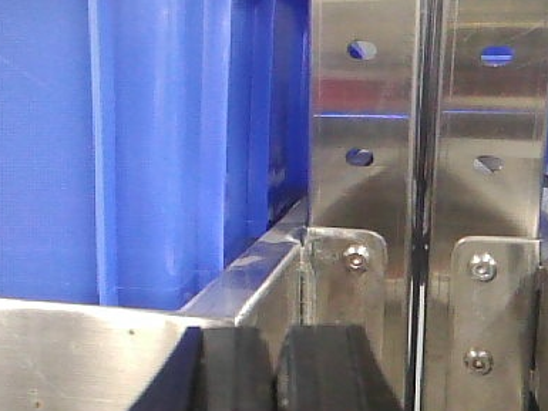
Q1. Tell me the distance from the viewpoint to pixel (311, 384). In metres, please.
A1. It's about 0.092m away.

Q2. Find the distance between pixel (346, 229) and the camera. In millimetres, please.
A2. About 343mm.

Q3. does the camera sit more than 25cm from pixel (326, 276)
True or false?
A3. true

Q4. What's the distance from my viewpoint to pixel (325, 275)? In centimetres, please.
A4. It's about 35.1cm away.

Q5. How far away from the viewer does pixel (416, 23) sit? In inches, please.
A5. I'd say 12.1in.

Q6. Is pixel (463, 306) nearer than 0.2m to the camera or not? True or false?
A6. false

